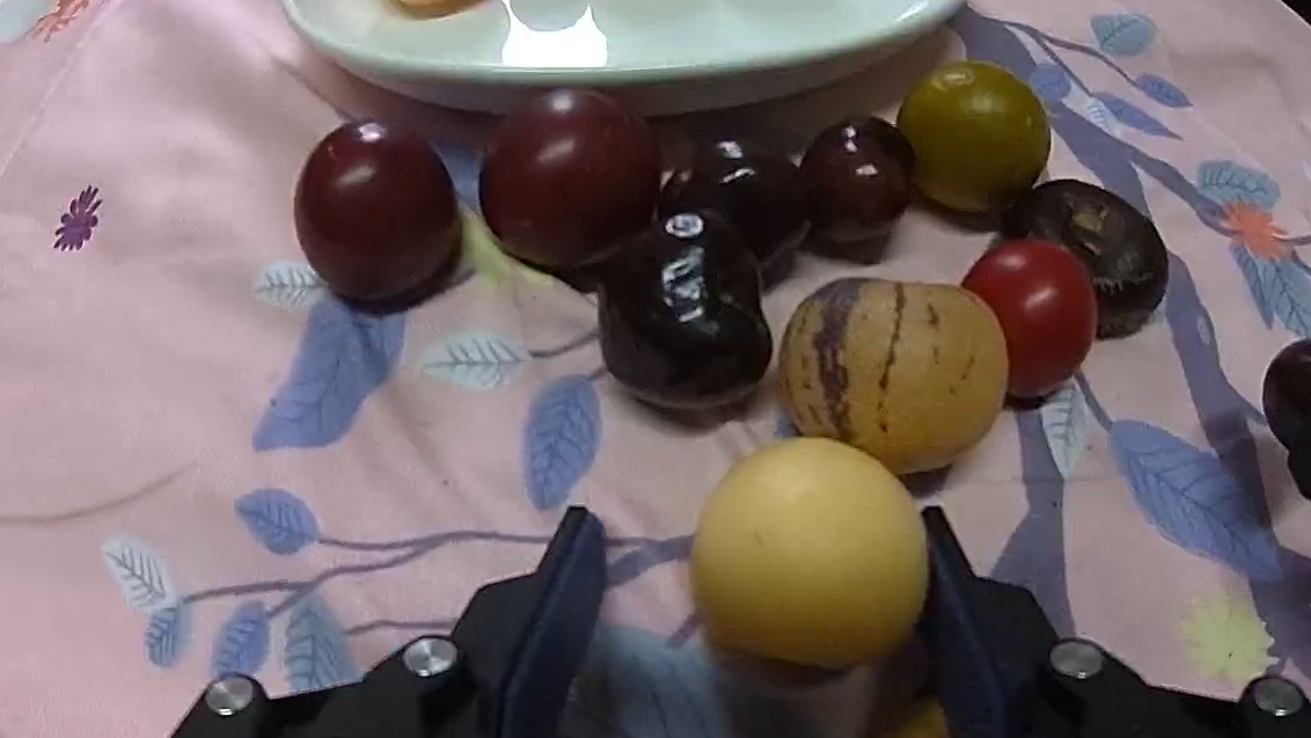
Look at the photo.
**Question:** Assuming the pale yellow round fruit seen at (x=811, y=554) stays put, should the green-yellow fruit seen at (x=976, y=136) be carried down or up in the picture to reach it?
**Answer:** down

**Question:** Considering only the image's vertical axis, to reach the red tomato seen at (x=1031, y=312), which way does the pale yellow round fruit seen at (x=811, y=554) need to move?
**Answer:** up

**Question:** Which way across the photo must the pale yellow round fruit seen at (x=811, y=554) be dragged so that it reaches the red tomato seen at (x=1031, y=312)? Answer right or left.
**Answer:** right

**Question:** left or right: which way should the striped melon seen at (x=891, y=356) move to be centred horizontally in the shot?
**Answer:** left

**Question:** Tell me the move, in the camera's own directions (left/right, up/down, forward/back), that brings the green-yellow fruit seen at (x=976, y=136) to where the striped melon seen at (x=891, y=356) is. [metres]
**Answer:** 0.03 to the left / 0.05 down / 0.05 back

